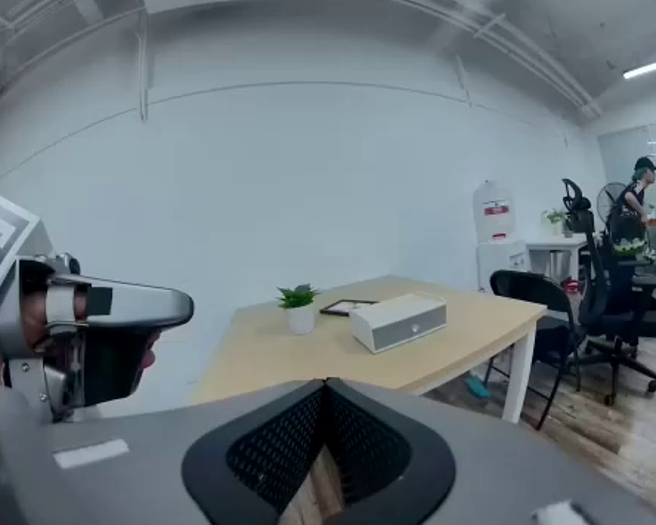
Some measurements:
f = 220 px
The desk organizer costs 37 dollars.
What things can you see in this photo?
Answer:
There is a table, a potted plant, a white and grey box, a dark flat frame, a water dispenser, black chairs, a fan, a person and parts of a gripper.
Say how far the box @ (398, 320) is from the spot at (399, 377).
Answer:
About 16 centimetres
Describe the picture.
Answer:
A gripper-mounted camera looks across a room with white walls, where a few items sit on a table and a person is off to the right near some chairs.
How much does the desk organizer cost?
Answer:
It costs 37 dollars.
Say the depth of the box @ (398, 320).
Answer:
About 53 centimetres
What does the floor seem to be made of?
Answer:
The floor seems to be made of wood or wood-look planks.
